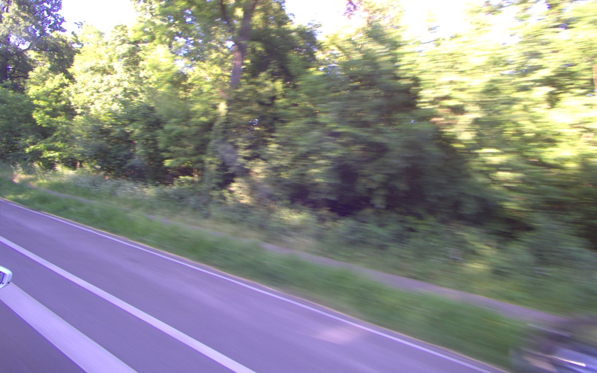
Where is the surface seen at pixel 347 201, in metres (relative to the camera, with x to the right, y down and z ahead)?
(1.73, 0.22, 11.17)

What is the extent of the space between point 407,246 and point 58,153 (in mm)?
24672

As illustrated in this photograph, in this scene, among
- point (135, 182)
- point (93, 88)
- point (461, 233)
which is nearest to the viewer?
point (461, 233)

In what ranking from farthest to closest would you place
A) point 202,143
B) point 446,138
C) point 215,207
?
point 202,143, point 215,207, point 446,138

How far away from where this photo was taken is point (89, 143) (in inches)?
641

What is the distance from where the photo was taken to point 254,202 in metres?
12.7

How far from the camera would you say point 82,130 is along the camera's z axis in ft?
59.8

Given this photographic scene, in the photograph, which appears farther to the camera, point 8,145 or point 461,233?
point 8,145

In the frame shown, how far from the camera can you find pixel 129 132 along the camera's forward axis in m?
16.6

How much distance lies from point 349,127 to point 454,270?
4262 millimetres

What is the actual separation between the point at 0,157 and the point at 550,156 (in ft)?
138

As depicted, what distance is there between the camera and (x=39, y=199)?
10928mm

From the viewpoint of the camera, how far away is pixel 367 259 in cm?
841

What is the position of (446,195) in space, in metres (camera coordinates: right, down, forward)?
(4.12, 0.02, 8.60)

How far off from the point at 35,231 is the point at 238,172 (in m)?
7.59

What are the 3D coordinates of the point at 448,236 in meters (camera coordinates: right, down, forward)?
(4.20, 1.12, 8.65)

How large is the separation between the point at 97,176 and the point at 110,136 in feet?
13.4

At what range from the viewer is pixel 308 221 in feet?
34.0

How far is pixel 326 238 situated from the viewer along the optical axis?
30.5 ft

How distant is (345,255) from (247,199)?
5916 millimetres

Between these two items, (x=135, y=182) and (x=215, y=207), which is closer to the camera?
(x=215, y=207)

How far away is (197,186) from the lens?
1493cm

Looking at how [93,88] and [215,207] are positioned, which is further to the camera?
[93,88]
